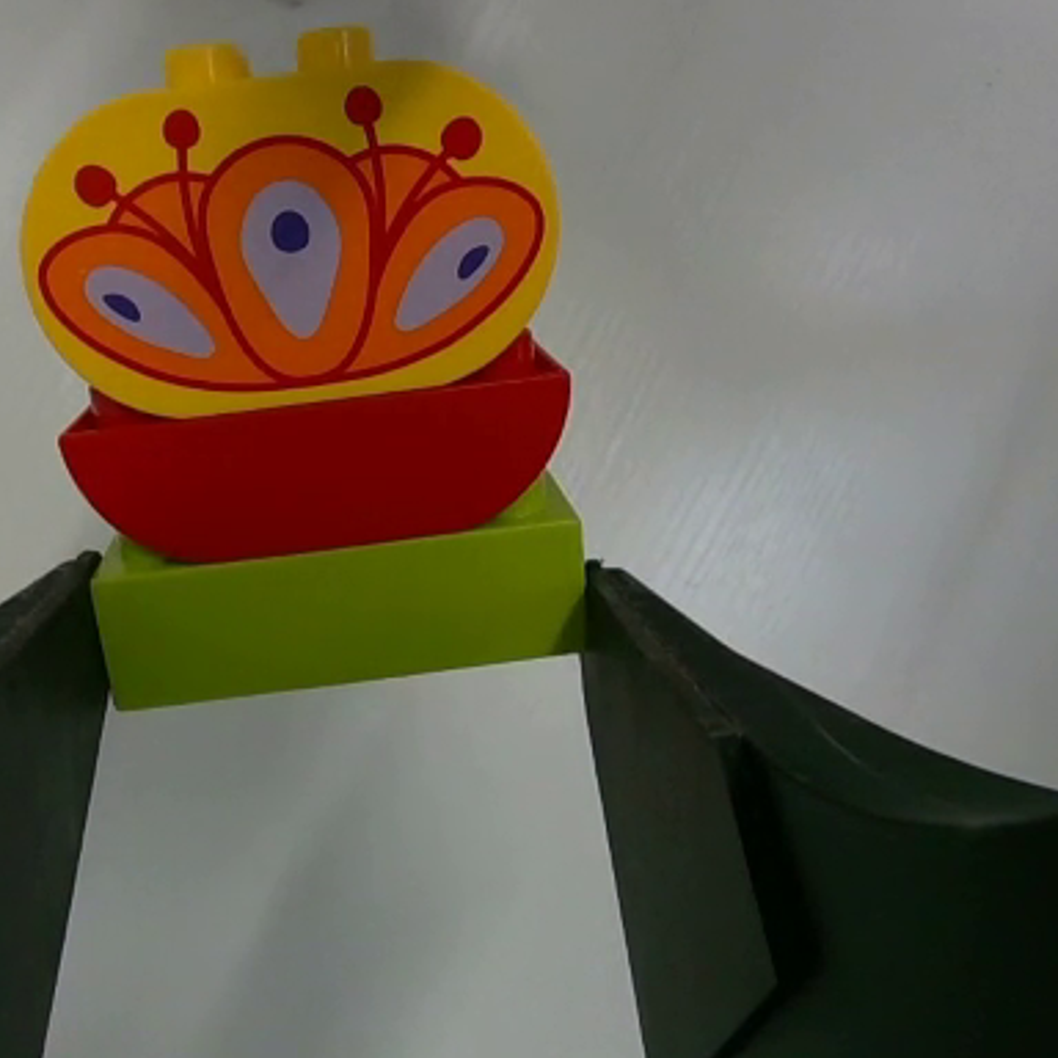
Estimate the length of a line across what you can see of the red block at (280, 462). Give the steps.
Physical size ≈ 6.1 cm
Edges: (81, 491), (564, 421)
Apparent size = √((564 - 81)² + (491 - 421)²) = 488 px
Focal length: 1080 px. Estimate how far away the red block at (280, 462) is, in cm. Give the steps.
Distance from the camera = focal length × physical size / apparent size = 1080 × 6.1 / 488 = 13.5 cm
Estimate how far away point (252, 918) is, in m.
0.284
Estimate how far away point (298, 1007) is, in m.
0.284
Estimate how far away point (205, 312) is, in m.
0.125
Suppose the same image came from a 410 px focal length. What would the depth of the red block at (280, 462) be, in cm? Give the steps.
Distance from the camera = focal length × physical size / apparent size = 410 × 6.1 / 488 = 5.1 cm
